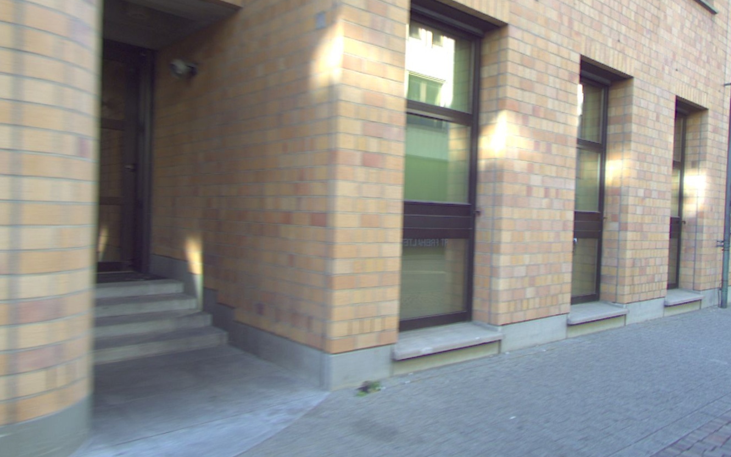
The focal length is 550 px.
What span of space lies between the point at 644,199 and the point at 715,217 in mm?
2828

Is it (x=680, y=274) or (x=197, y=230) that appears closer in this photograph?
(x=197, y=230)

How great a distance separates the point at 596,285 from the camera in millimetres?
8171

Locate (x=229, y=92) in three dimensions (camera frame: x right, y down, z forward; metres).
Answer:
(-1.44, -1.39, 5.75)

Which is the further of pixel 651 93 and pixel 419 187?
pixel 651 93

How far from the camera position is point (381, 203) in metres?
4.73

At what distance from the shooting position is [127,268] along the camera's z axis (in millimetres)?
7494

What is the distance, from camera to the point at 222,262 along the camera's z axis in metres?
5.86

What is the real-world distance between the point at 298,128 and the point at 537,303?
346cm

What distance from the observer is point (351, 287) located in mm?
4568

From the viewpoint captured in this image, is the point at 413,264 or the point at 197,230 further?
the point at 197,230

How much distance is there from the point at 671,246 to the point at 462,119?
4946 millimetres

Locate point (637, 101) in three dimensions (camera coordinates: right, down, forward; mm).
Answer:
(3867, -1741, 7797)

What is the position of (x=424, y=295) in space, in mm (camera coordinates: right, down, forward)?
(636, 695, 5939)

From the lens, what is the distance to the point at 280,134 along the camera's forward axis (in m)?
5.02

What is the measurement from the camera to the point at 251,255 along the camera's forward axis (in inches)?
213

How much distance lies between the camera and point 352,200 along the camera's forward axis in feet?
14.9

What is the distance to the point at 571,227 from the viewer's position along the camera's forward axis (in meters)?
6.79

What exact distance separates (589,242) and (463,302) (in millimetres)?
3052

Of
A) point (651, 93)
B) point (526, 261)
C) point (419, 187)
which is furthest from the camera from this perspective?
point (651, 93)

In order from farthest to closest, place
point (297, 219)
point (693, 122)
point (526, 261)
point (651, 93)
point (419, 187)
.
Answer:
point (693, 122)
point (651, 93)
point (526, 261)
point (419, 187)
point (297, 219)

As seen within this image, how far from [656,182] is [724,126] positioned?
3073 mm

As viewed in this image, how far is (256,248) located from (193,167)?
1.70 metres
